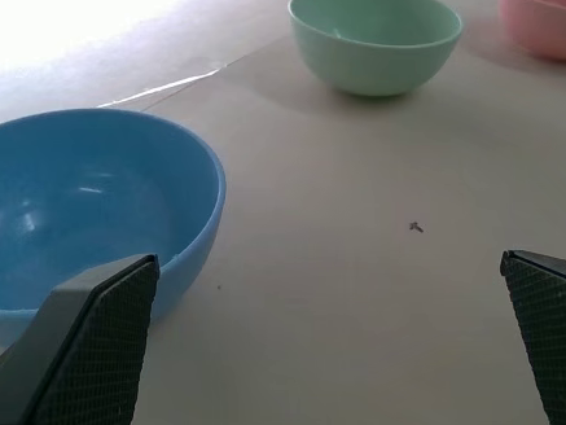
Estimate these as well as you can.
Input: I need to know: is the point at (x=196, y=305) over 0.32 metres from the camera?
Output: No
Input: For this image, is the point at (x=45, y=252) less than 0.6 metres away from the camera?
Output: Yes
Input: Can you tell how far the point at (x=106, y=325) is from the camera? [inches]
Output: The depth is 3.0 inches.
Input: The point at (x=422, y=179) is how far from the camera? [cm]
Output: 30.9 centimetres from the camera.
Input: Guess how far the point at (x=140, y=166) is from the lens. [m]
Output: About 0.249 metres from the camera.
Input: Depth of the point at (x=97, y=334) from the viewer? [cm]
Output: About 7.2 centimetres from the camera.
